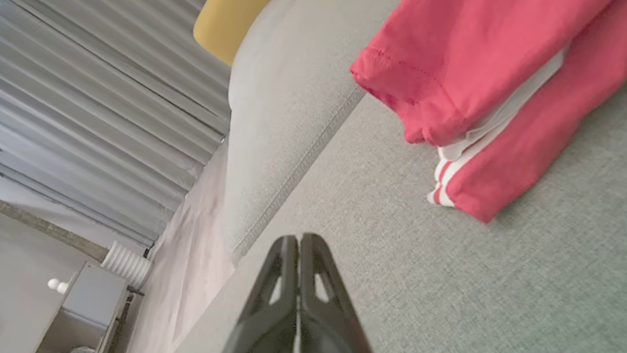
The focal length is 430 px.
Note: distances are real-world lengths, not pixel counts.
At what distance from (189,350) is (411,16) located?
1.273ft

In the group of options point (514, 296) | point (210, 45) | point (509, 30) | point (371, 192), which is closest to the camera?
point (514, 296)

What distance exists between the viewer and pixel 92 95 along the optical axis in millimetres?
3533

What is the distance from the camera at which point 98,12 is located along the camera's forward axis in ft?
10.913

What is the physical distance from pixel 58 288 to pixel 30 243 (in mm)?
583

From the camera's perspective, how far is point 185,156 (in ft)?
12.522

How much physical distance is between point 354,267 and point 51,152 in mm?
4110

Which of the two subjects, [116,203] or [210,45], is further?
[116,203]

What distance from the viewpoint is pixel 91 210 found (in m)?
3.868

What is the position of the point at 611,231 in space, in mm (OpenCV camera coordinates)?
(105, 19, 153)

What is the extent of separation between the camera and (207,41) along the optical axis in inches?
108.48

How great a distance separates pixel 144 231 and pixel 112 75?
143.6cm

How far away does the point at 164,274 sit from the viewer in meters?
2.851

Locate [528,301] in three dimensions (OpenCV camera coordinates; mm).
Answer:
(81, 47, 162)

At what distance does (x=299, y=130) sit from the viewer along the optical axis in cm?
65.2

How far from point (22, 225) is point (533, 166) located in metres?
3.978

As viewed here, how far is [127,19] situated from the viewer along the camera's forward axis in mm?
3369

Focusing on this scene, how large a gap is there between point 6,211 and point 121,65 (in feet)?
4.680

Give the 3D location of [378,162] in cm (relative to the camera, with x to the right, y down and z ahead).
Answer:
(4.6, -0.9, 30.8)

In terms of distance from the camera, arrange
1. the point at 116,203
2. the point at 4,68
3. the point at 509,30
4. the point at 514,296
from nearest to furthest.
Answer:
the point at 514,296 < the point at 509,30 < the point at 4,68 < the point at 116,203

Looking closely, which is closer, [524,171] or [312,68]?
[524,171]

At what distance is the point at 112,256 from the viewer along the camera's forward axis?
10.700 ft
